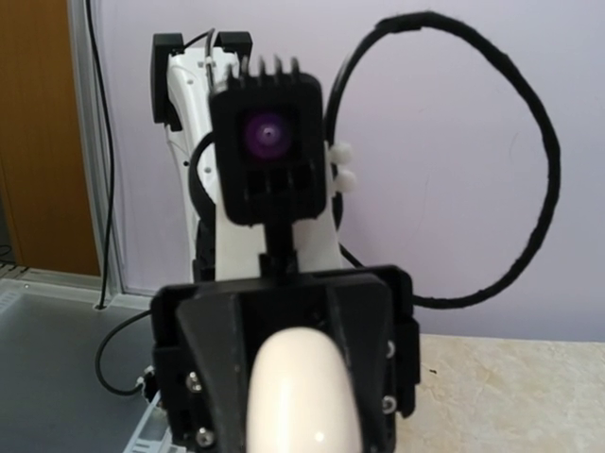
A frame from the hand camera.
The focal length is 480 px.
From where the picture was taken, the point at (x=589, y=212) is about 66 cm away.
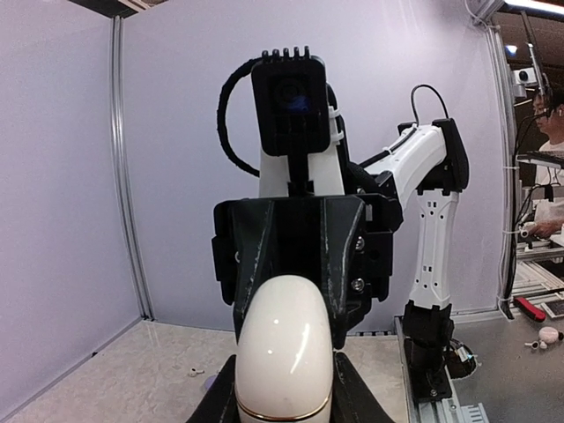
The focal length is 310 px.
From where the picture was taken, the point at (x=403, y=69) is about 62 cm away.
